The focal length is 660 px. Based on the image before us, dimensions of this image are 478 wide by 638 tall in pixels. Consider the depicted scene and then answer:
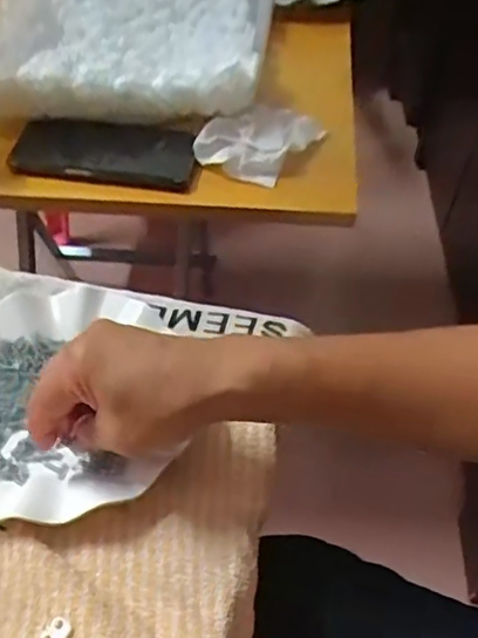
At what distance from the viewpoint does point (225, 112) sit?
673mm

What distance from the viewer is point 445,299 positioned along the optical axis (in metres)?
1.445

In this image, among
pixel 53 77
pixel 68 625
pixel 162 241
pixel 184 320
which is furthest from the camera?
pixel 162 241

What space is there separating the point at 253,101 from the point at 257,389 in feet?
1.337

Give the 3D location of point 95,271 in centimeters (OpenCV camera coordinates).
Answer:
(-26.5, -7.5, 125.1)

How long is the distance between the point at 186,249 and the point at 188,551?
101.9 centimetres

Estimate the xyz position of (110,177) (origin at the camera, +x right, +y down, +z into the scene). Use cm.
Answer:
(-11.6, -11.7, 63.2)

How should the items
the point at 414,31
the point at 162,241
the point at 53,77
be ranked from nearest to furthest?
the point at 53,77
the point at 414,31
the point at 162,241

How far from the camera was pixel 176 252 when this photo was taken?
136.3cm

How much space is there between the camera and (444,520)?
35.74 inches

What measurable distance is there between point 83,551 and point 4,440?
0.320 ft

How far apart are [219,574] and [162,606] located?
37 mm

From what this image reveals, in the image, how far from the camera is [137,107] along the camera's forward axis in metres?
0.663

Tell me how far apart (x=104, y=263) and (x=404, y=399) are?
3.192ft

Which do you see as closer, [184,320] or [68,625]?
[68,625]

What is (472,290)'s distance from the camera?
1.356m

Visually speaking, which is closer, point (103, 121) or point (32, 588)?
point (32, 588)

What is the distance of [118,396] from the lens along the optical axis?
12.79 inches

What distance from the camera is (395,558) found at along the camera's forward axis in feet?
3.026

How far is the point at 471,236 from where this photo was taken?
123.2 centimetres

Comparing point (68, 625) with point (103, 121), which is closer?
point (68, 625)

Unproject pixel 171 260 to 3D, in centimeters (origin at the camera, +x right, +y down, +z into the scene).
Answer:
(-13.9, -10.1, 138.8)

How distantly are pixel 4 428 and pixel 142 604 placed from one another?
152mm
